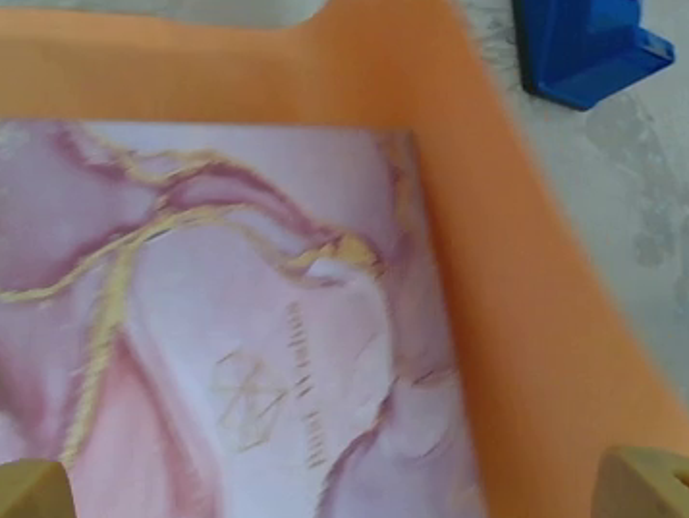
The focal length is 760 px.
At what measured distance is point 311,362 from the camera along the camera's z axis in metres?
0.209

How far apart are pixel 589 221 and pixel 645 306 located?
2.83 inches

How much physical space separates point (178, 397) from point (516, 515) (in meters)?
0.124

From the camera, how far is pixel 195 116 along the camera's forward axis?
0.916 feet

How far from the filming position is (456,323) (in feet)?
0.832

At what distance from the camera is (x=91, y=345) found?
0.168m

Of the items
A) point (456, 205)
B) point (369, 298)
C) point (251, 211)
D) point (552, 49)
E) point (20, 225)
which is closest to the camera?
point (20, 225)

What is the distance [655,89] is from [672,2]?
0.106 m

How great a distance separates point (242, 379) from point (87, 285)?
4.7 centimetres

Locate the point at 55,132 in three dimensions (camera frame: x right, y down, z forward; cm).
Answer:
(-6.7, -2.9, 17.0)

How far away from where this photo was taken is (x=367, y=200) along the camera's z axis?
0.233m

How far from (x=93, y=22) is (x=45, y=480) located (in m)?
0.209

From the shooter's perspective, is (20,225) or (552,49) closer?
(20,225)

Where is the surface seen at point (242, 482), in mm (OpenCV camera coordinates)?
(-25, 55, 189)

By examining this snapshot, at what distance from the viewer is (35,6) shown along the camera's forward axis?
0.802 feet

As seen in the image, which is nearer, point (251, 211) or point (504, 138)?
point (251, 211)

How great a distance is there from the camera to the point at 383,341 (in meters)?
0.228

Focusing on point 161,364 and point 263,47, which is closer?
point 161,364

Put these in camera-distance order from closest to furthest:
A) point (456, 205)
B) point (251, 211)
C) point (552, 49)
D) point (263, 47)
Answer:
point (251, 211) < point (456, 205) < point (263, 47) < point (552, 49)

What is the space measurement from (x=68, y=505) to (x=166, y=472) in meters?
0.083

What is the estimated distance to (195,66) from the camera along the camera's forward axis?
11.15 inches

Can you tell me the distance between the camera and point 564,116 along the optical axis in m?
0.457

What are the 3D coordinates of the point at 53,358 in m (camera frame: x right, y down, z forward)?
(-0.063, 0.021, 0.162)
